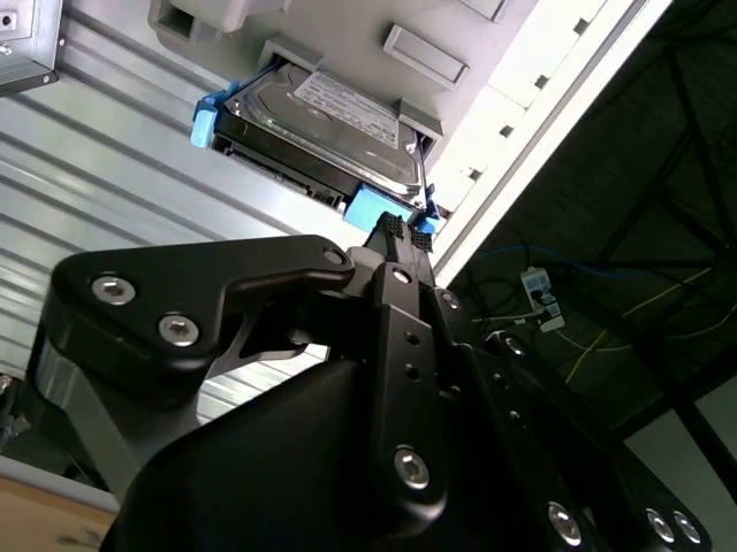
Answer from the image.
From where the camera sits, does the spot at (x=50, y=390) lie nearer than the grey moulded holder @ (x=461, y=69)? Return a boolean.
true
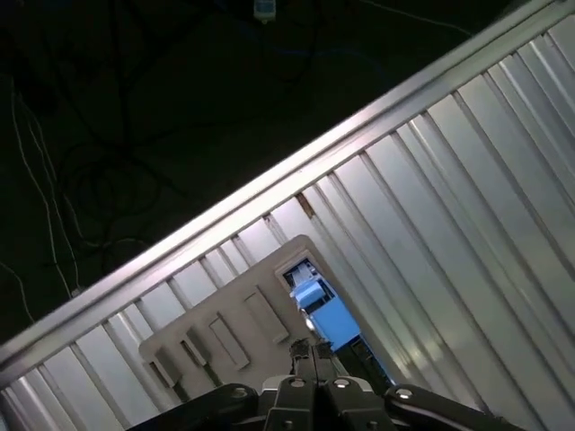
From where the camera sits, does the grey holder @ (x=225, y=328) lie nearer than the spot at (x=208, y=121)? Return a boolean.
true
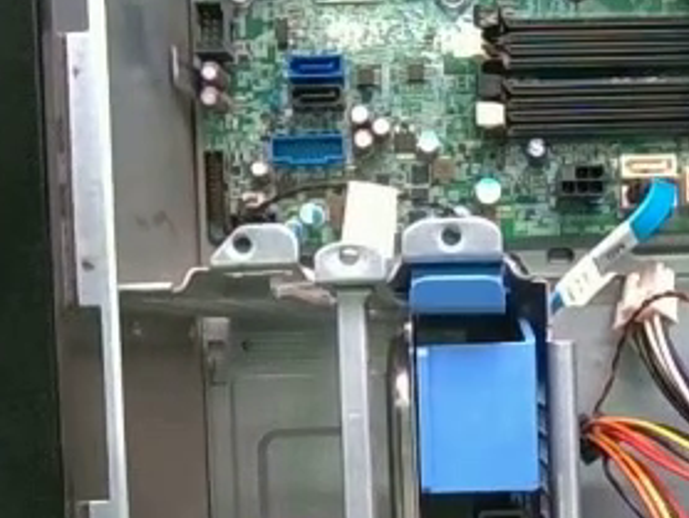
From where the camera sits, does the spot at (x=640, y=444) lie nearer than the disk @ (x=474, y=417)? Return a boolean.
false
